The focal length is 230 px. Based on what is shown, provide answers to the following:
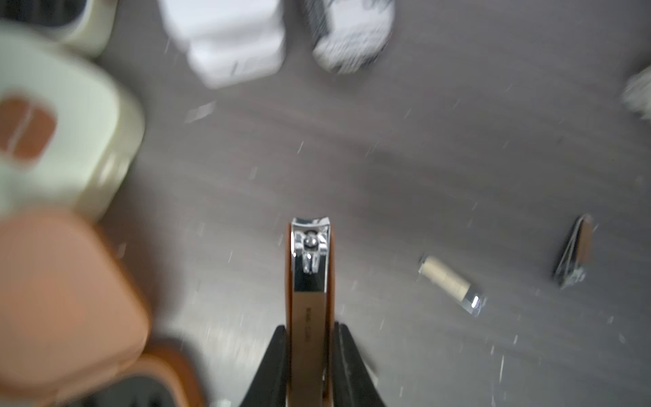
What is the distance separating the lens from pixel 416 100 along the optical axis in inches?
7.47

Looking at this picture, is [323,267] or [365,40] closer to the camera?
[323,267]

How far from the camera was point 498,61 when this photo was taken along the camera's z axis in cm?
19.5

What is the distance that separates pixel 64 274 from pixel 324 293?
0.170 metres

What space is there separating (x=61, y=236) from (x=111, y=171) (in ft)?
0.154

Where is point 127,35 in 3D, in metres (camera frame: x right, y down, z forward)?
(-0.150, -0.125, 0.180)

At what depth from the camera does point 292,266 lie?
0.081m

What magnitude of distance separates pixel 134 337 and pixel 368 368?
17.0 centimetres

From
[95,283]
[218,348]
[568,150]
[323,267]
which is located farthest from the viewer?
[568,150]

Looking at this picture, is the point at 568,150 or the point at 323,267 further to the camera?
the point at 568,150

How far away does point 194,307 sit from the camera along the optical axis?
17.5 cm

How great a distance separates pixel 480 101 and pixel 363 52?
4.45 inches

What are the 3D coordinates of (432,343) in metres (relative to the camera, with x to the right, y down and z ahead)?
(0.092, 0.103, 0.181)

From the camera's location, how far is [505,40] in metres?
0.197

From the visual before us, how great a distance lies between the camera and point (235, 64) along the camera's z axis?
0.517 ft

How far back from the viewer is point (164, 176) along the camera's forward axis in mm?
177

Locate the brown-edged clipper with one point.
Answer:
(310, 268)

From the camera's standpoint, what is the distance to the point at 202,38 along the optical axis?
133 millimetres
